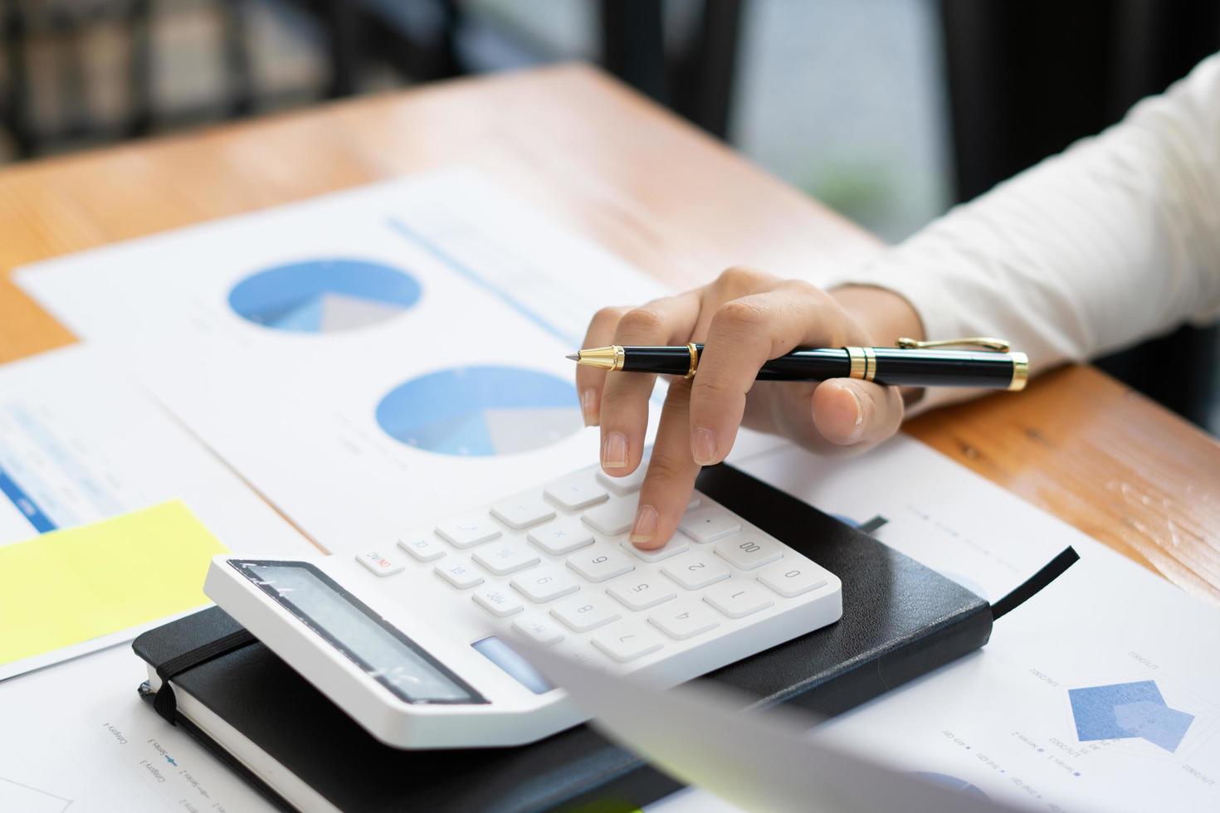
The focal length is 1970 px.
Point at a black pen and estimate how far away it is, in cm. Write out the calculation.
Position in the image: (843, 362)
Edges: (573, 358), (1027, 366)
Size in pixels = √((1027 - 573)² + (366 - 358)²) = 454 px
Actual size ≈ 14.0 cm
Depth = focal length × actual size / size in pixels = 1970 × 14.0 / 454 = 60.7 cm
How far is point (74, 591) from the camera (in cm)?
56.9
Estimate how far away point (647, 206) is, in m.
0.814
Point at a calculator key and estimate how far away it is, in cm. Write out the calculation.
Position in the image: (792, 576)
Edges: (758, 576), (825, 576)
Size in pixels = 825 - 758 = 67 px
Actual size ≈ 1.8 cm
Depth = focal length × actual size / size in pixels = 1970 × 1.8 / 67 = 52.9 cm
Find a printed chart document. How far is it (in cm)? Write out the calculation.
Position in the image: (358, 348)
Edges: (22, 284), (656, 294)
Size in pixels = √((656 - 22)² + (294 - 284)²) = 634 px
Actual size ≈ 22.7 cm
Depth = focal length × actual size / size in pixels = 1970 × 22.7 / 634 = 70.5 cm
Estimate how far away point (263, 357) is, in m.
0.689
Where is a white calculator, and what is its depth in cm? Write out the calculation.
Position in the image: (526, 586)
Edges: (238, 620), (833, 576)
Size in pixels = √((833 - 238)² + (620 - 576)²) = 597 px
Actual size ≈ 15.9 cm
Depth = focal length × actual size / size in pixels = 1970 × 15.9 / 597 = 52.5 cm
